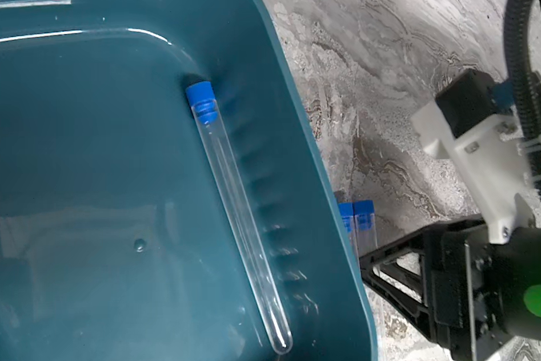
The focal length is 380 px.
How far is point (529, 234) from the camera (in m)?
0.216
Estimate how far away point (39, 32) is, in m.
0.183
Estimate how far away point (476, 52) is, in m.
0.460
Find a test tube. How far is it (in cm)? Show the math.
Pixel: (200, 92)
Opposite edges: (196, 82), (285, 352)
Apparent size = sqrt((285 - 196)**2 + (352 - 82)**2) = 284 px
Actual size ~ 16.2 cm
Distance from the camera = focal length * actual size / apparent size = 380 * 16.2 / 284 = 21.7 cm
